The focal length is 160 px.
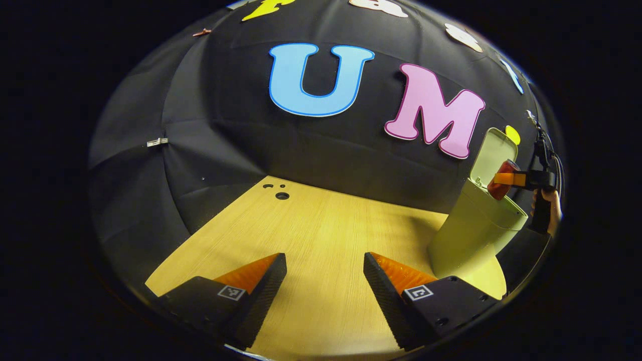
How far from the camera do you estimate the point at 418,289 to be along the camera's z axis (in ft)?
0.21

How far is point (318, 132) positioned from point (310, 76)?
0.737 ft

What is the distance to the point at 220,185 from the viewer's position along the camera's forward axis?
0.66 meters

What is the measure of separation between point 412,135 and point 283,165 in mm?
508

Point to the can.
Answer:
(498,186)

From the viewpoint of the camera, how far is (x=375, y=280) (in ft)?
0.36

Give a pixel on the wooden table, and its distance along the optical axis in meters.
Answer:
(310,235), 0.448 meters

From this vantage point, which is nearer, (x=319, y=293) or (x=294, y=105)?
(x=319, y=293)

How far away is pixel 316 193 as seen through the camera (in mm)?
671

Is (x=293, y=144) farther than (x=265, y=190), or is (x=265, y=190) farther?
(x=265, y=190)

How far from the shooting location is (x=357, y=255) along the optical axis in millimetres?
395

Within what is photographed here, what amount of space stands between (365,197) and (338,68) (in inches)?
22.35

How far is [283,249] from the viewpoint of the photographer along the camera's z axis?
0.38 meters

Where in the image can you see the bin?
(474, 231)

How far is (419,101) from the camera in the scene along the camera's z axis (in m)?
0.37

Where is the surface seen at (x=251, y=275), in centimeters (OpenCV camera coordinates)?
(-5.5, 7.9, 9.9)

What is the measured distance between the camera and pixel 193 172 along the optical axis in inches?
21.79

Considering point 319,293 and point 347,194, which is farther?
point 347,194

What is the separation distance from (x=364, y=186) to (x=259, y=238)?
440 mm

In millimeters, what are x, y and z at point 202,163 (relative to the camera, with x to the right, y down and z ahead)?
(-535, -117, 573)
